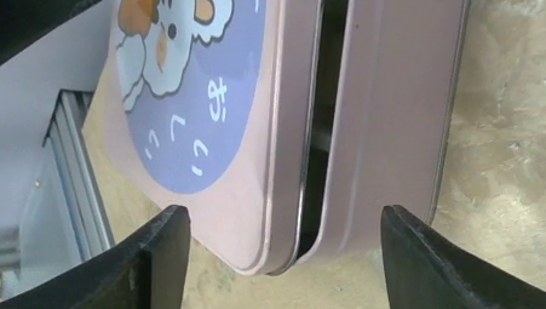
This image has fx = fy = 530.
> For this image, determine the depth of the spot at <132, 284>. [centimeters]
9.5
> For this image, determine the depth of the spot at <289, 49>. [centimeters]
15.5
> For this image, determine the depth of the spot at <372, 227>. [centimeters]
17.5
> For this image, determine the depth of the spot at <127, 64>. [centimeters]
27.7
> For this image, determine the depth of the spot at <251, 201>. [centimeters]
17.1
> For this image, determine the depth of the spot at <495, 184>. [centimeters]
17.9
